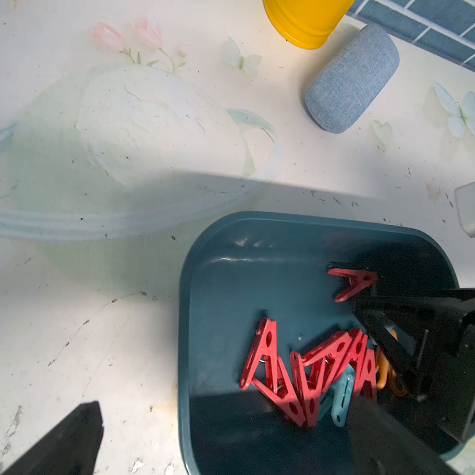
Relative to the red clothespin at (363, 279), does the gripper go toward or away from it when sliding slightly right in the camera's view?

toward

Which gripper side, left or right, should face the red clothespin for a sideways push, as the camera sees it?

right

